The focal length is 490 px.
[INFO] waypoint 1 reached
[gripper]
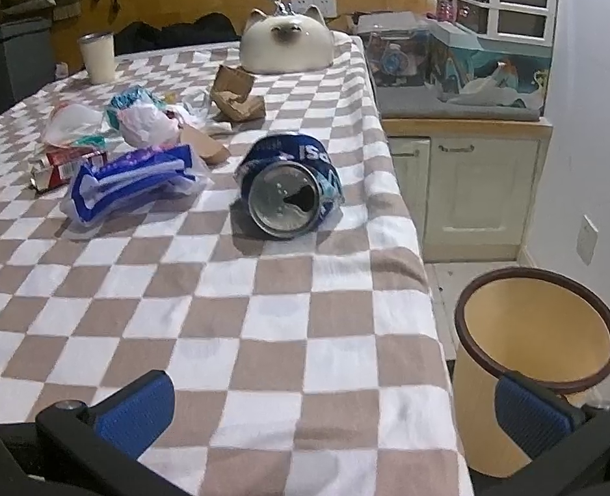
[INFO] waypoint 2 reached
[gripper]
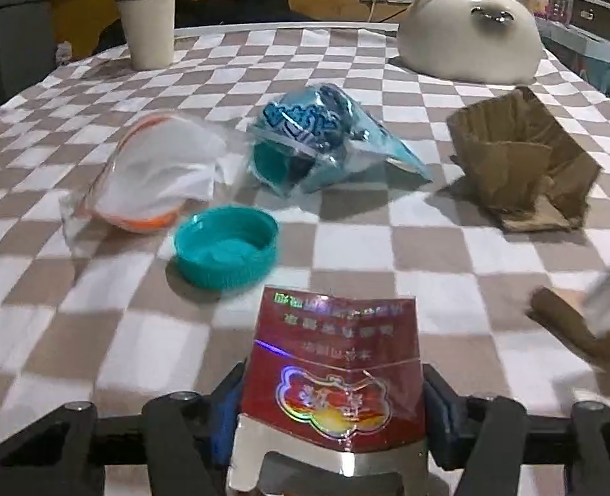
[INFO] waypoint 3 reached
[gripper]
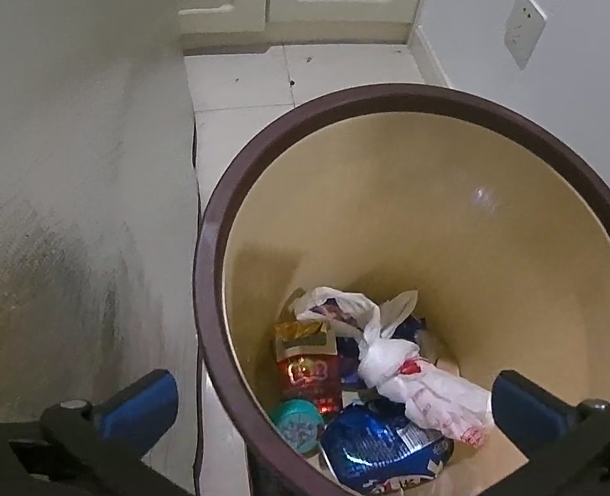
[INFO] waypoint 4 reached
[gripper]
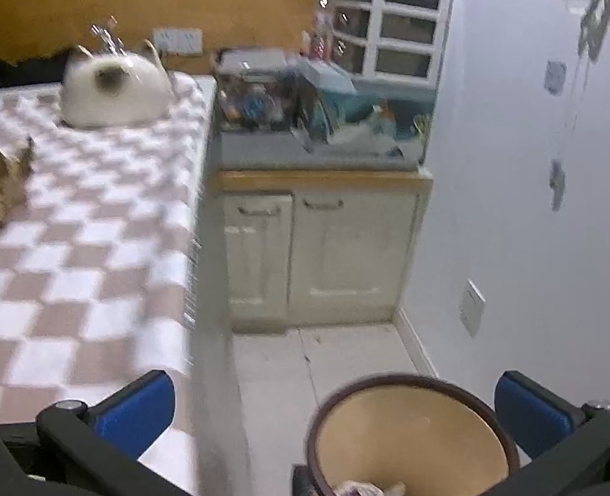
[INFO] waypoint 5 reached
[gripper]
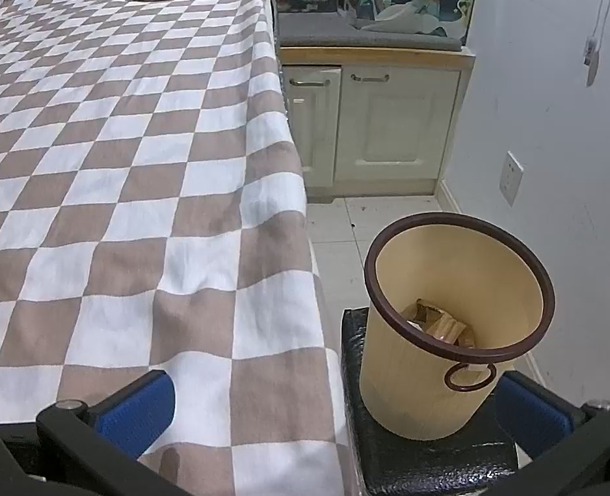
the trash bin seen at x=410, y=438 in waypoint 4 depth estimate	25.1 inches
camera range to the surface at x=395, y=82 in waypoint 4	46.5 inches
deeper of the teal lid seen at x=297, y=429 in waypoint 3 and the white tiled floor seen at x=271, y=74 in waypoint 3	the white tiled floor
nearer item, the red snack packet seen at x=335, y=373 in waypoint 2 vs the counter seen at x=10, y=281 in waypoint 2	the red snack packet
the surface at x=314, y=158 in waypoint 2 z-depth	10.6 inches
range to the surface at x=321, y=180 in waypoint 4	48.6 inches
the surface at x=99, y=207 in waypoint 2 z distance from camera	9.5 inches
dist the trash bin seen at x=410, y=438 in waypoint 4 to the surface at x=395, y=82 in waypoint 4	34.9 inches
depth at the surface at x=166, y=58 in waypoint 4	61.4 inches
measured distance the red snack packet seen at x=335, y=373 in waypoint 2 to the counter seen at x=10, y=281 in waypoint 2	7.6 inches
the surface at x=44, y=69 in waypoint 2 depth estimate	53.1 inches
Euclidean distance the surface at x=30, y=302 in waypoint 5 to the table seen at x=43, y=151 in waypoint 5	6.4 inches
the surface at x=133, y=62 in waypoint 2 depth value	23.2 inches
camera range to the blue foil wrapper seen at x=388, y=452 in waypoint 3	14.3 inches
